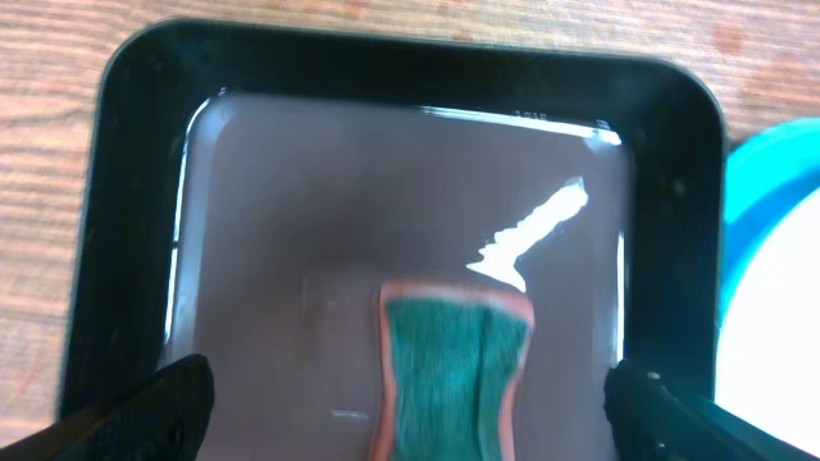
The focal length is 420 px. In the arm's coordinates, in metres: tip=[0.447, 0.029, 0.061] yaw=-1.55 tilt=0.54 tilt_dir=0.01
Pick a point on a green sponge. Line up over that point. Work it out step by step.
Green sponge: at (451, 372)
Spot straight below the gripper: (407, 347)
Error right in the image: about 0.014 m
Error up in the image: about -0.007 m
Image right, in the arm's axes = (cos(yaw), sin(yaw)) = (cos(-1.55), sin(-1.55)) = (0.021, -1.000)
Image up, in the arm's axes = (-sin(yaw), cos(yaw)) = (1.000, 0.021)
Move = error right * image right + error up * image up = 0.014 * (0.021, -1.000) + (-0.007) * (1.000, 0.021) = (-0.007, -0.014) m
Target = tip + move = (0.447, 0.029) + (-0.007, -0.014) = (0.440, 0.015) m
Length of the move = sqrt((-0.007)^2 + (-0.014)^2) = 0.016 m
Lined up before moving (within 0.02 m)? 0.016 < 0.02, so yes
